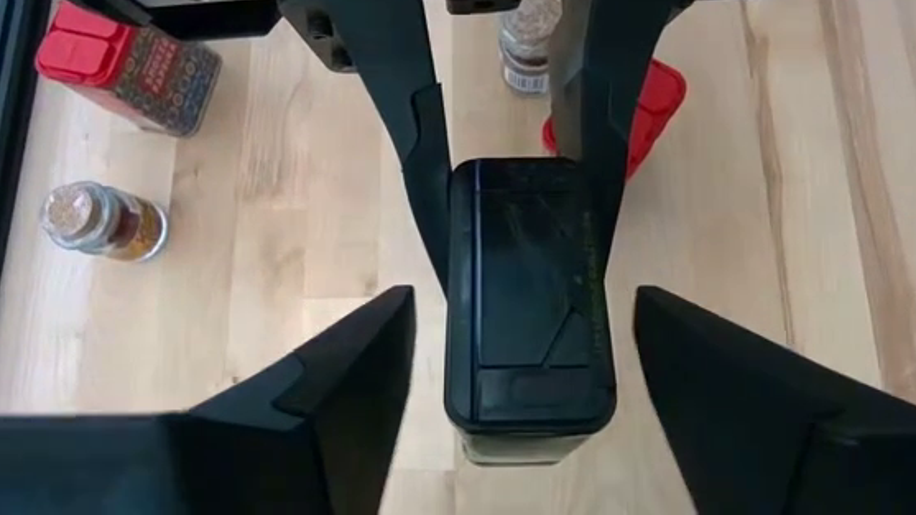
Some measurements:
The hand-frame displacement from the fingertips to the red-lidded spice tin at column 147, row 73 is 20.2 centimetres left, 3.3 centimetres up and 22.2 centimetres forward.
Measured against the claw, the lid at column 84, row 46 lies left.
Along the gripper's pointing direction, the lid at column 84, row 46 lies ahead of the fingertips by 20.0 centimetres.
